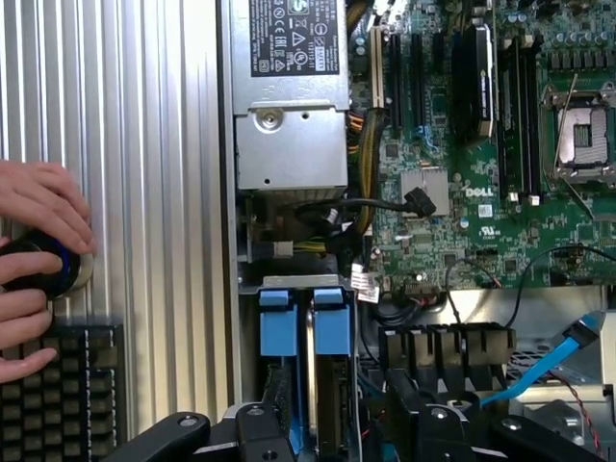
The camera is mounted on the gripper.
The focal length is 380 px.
### Is it the case that the motherboard located at x=452, y=231 is closer to the camera than the surface at x=243, y=221? (yes/no)
no

### Please report the distance between the lens and the surface at x=400, y=193. Use cm. Just the number.
35.5

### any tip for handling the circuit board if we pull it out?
Hold it by the edges and avoid touching the contacts or components.

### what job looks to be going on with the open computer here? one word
Disassembly

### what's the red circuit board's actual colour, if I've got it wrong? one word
Green

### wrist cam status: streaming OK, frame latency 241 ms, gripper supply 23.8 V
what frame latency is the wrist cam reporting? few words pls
241 ms

